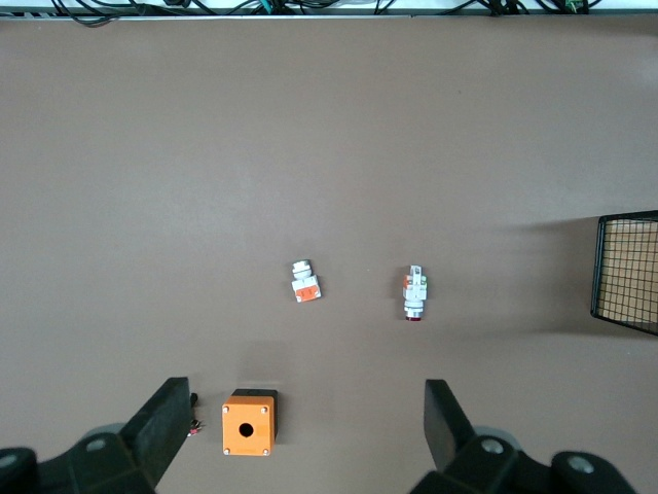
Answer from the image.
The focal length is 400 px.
Question: The orange box at pixel x=249, y=422 to the red button at pixel x=414, y=293, how far?
[1] 5.8 inches
[2] 12.2 inches
Answer: 2

Question: Can you measure pixel x=509, y=108 to pixel x=575, y=199?
[1] 6.9 inches
[2] 4.0 inches
Answer: 1

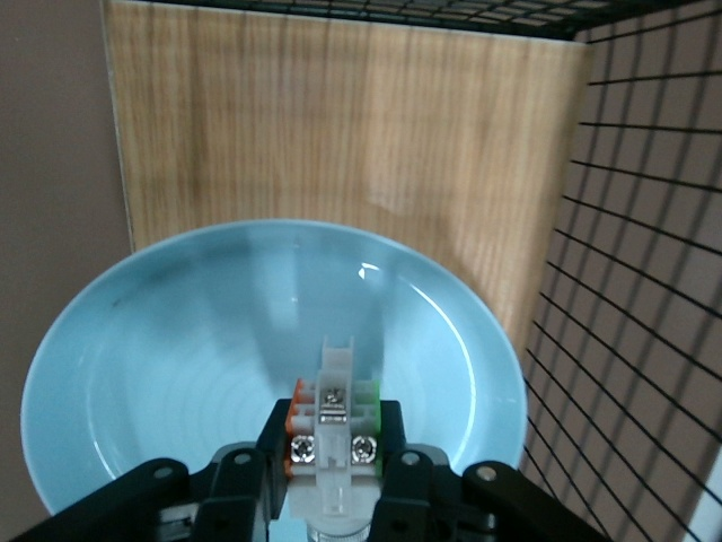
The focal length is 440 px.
Question: The button at pixel x=335, y=412 to the plate at pixel x=181, y=339, how far?
[1] 3.9 inches
[2] 2.8 inches
[3] 5.5 inches
[4] 2.0 inches
Answer: 2

Question: Can you measure pixel x=390, y=70 to pixel x=477, y=490?
[1] 10.4 inches
[2] 15.2 inches
[3] 7.1 inches
[4] 4.9 inches
Answer: 4

